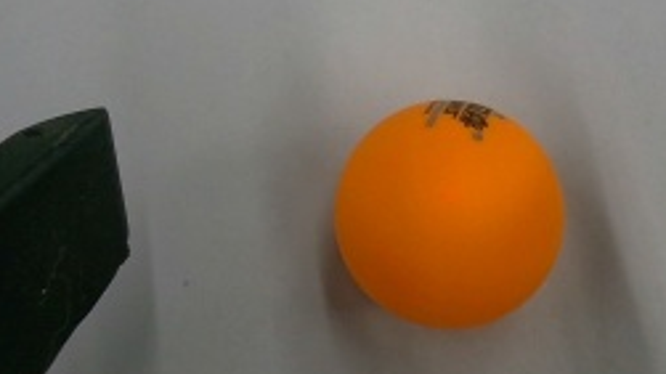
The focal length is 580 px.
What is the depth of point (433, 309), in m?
0.10
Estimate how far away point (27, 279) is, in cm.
6.6
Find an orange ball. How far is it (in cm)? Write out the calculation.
Pixel: (449, 213)
Endpoints: (335, 214), (563, 214)
Apparent size = 563 - 335 = 228 px
Physical size ≈ 3.9 cm
Depth = focal length · physical size / apparent size = 580 · 3.9 / 228 = 9.9 cm
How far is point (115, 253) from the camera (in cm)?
8.6
